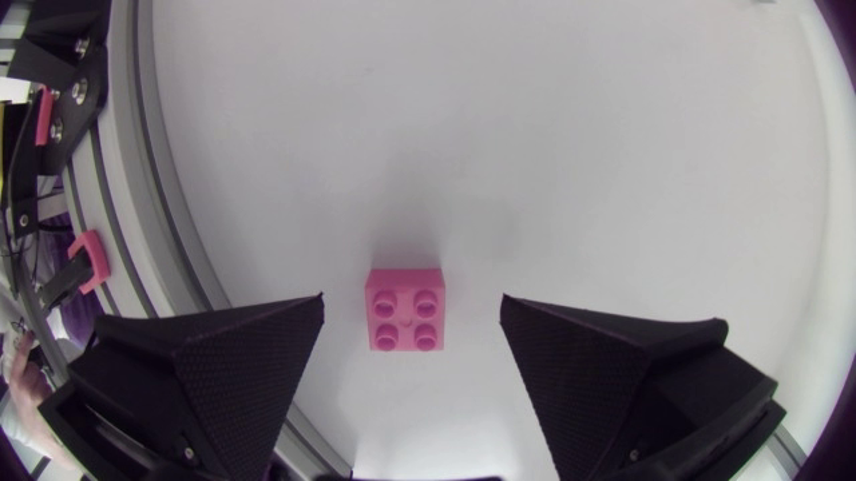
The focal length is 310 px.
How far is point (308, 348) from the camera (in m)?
0.092
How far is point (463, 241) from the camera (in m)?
0.131
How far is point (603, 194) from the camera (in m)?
0.126
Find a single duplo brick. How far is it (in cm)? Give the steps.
Location: (405, 310)
Opposite edges: (365, 309), (444, 309)
Size in the image = 444 − 365 = 79 px
Actual size ≈ 3.1 cm
Depth = focal length × actual size / size in the image = 310 × 3.1 / 79 = 12.2 cm
